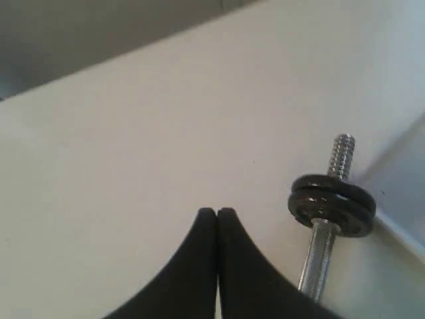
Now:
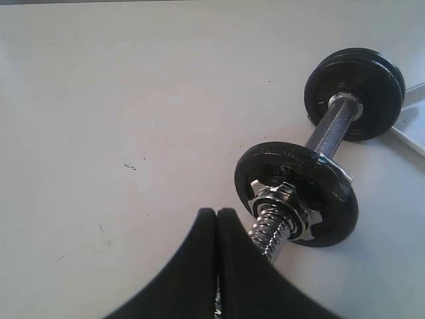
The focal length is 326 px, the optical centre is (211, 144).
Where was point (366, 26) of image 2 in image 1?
[339, 40]
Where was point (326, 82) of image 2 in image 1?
[305, 206]
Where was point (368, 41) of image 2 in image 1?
[343, 68]
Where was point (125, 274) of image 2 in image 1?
out of view
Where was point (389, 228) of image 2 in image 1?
out of view
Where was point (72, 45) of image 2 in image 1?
[67, 156]
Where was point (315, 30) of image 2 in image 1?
[288, 63]
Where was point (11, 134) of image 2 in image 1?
[58, 297]
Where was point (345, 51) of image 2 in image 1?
[317, 182]
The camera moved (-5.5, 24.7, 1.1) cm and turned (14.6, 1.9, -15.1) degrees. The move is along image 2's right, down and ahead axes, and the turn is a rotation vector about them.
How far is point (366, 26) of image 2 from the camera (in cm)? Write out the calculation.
In image 1: (339, 40)
Lens distortion: small
Without the rotation = (339, 40) rotated by (-14.6, -1.9, 15.1) degrees = (334, 159)
Parallax in y = 159 - 26 = 133 px
Pixels from centre = 159 - 144 = 15 px
Depth = (focal length · move down - pixels from centre · move ahead) / parallax = (326 · 24.7 - 15 · 1.1) / 133 = (8052.2 - 16.5) / 133 = 8035.7 / 133 = 60.4 cm
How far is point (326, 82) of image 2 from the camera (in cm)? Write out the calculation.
In image 1: (305, 206)
Lens distortion: small
Without the rotation = (305, 206) rotated by (-14.6, -1.9, 15.1) degrees = (269, 321)
Parallax in y = 321 - 82 = 239 px
Pixels from centre = 321 - 144 = 177 px
Depth = (focal length · move down - pixels from centre · move ahead) / parallax = (326 · 24.7 - 177 · 1.1) / 239 = (8052.2 - 194.7) / 239 = 7857.5 / 239 = 32.9 cm
